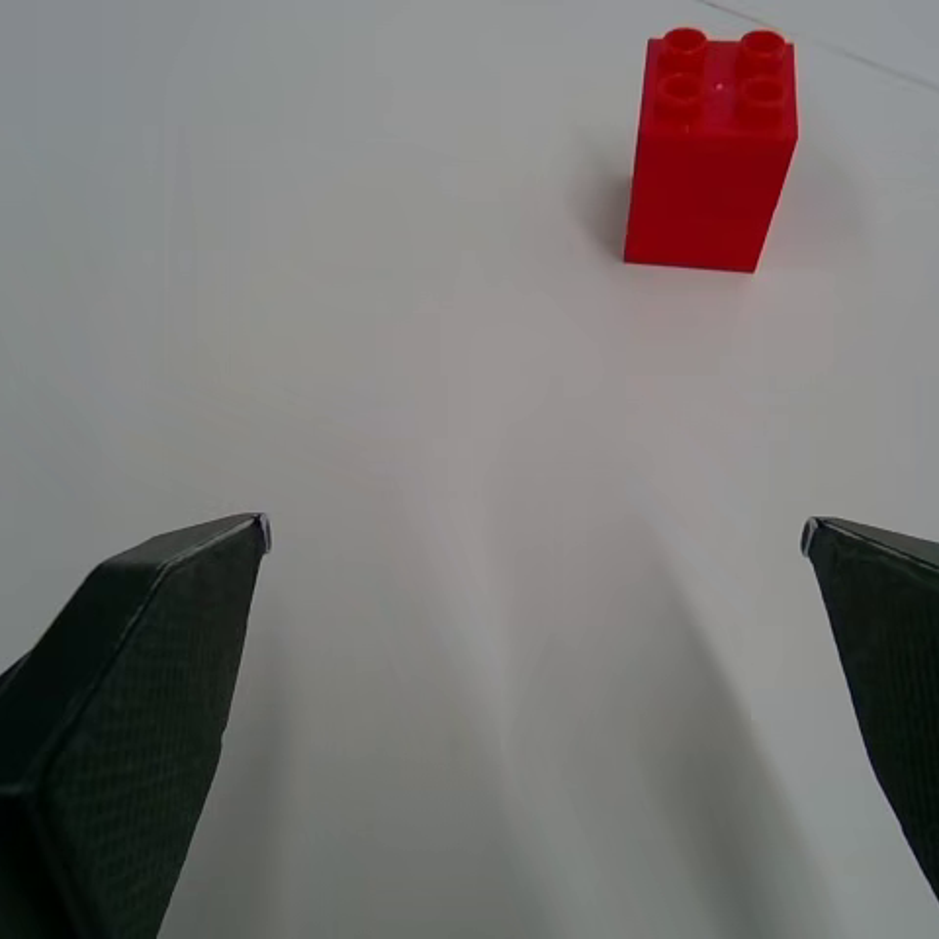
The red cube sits 6 inches from the camera.
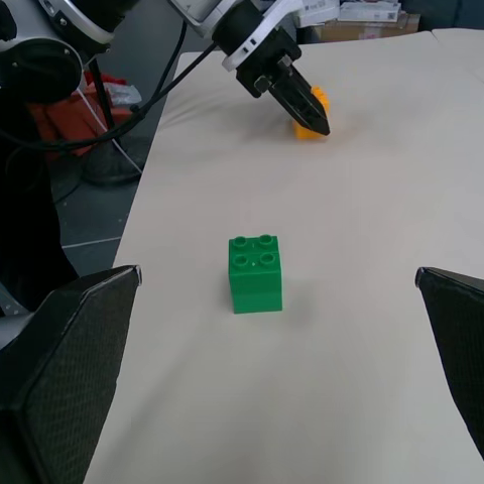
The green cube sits 9 inches from the camera.
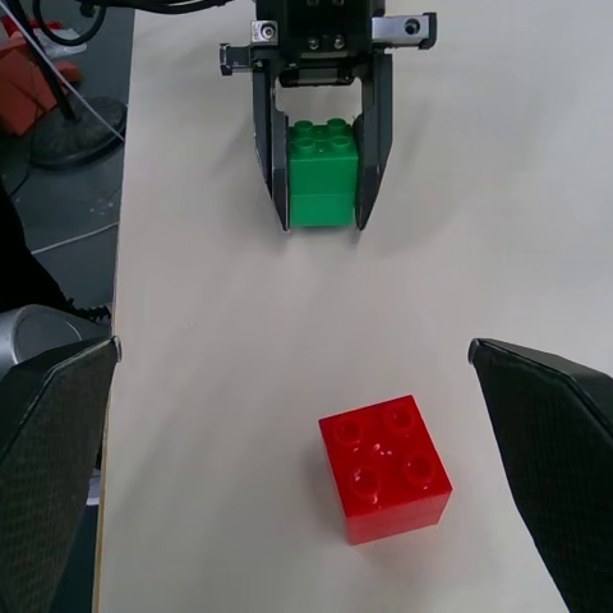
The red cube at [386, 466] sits 6 inches from the camera.
